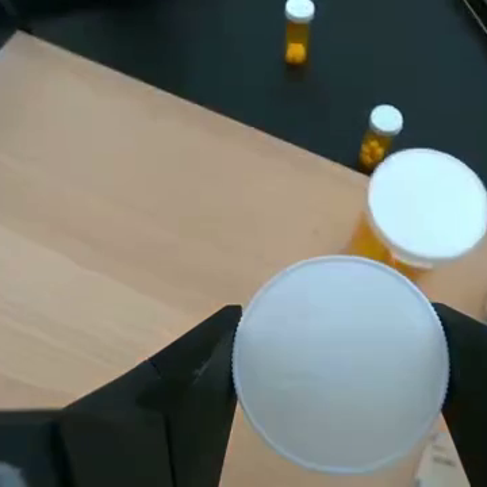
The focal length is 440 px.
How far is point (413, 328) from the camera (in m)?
0.090
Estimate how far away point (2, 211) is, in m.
0.219
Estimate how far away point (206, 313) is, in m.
0.207
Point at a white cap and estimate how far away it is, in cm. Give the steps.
Location: (342, 352)
Endpoints: (233, 364), (448, 364)
Span in pixels = 448 − 233 = 215 px
Real span ≈ 4.4 cm
Distance = focal length × real span ÷ span in pixels = 440 × 4.4 ÷ 215 = 9.0 cm
